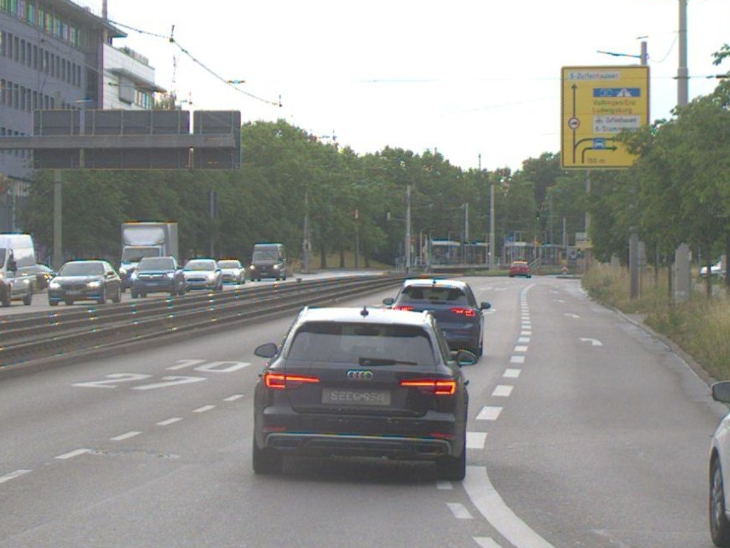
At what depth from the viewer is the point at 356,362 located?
76.3 ft

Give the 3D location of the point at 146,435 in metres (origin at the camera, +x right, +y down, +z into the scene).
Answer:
(-2.35, 1.73, 31.31)

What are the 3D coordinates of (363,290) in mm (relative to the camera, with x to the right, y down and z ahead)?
(-17, 125, 23149)

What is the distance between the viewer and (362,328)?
23216 millimetres

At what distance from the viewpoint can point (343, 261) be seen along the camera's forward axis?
23.0m

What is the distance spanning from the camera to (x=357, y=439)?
75.8 feet

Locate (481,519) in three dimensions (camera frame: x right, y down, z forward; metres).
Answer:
(0.87, 1.81, 21.70)

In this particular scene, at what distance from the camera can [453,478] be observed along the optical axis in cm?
2361

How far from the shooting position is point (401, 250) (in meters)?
23.1

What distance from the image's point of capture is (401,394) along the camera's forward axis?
23147 millimetres

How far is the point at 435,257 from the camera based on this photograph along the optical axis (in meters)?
23.0

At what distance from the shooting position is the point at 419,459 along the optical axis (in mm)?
23008

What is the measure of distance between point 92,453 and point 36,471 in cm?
293
